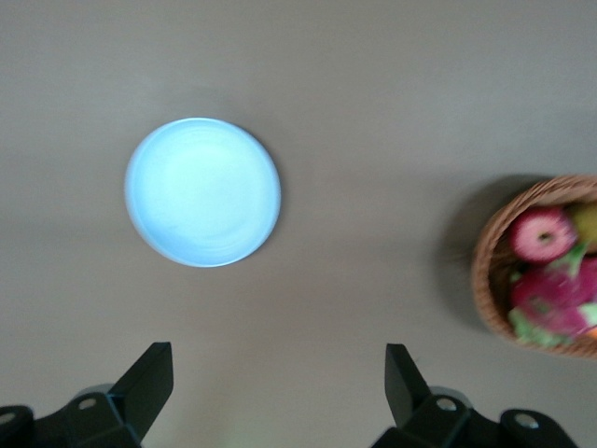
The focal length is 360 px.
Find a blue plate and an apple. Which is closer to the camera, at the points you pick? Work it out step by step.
Blue plate: at (201, 184), depth ≈ 49.2 cm
Apple: at (542, 233), depth ≈ 44.0 cm
Comparison: 44.0 < 49.2
Closer to the camera: apple
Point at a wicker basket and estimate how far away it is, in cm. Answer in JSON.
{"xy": [488, 282], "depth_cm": 51.4}
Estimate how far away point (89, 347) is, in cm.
55.5
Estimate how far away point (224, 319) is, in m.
0.547
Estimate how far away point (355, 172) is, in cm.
49.8
